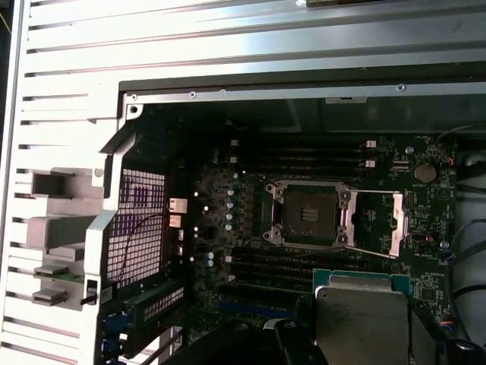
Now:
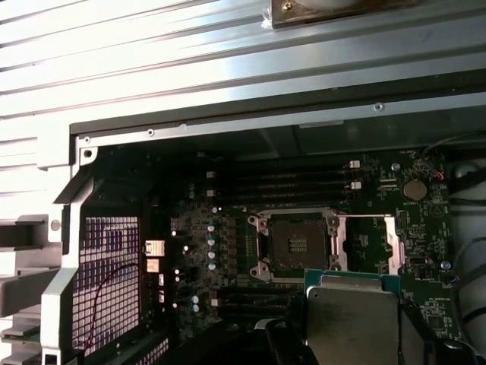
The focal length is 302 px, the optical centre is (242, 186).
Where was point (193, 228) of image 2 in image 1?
[214, 191]
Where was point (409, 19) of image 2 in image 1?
[443, 7]
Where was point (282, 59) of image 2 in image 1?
[314, 38]
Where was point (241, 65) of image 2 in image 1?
[277, 40]
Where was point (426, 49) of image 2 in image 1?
[455, 38]
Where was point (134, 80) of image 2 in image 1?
[170, 47]
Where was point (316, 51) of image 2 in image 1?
[347, 32]
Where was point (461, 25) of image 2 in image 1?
out of view
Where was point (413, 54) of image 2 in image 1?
[442, 42]
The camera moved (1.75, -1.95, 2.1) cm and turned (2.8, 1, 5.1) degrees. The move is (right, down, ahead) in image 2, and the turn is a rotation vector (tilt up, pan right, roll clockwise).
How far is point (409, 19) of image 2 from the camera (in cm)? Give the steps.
Match in image 1: (443, 7)
Lens distortion: small
With the camera's turn undone = (443, 7) rotated by (-2.8, -1, -5.1) degrees = (415, 12)
Shift in y = 12 - 19 = -7 px, too small to triangulate
Depth by eye ~ 30.7 cm
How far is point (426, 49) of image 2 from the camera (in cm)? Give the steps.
Match in image 1: (455, 38)
Lens distortion: small
With the camera's turn undone = (455, 38) rotated by (-2.8, -1, -5.1) degrees = (430, 40)
Shift in y = 40 - 49 = -9 px, too small to triangulate
Depth by eye ~ 30.7 cm
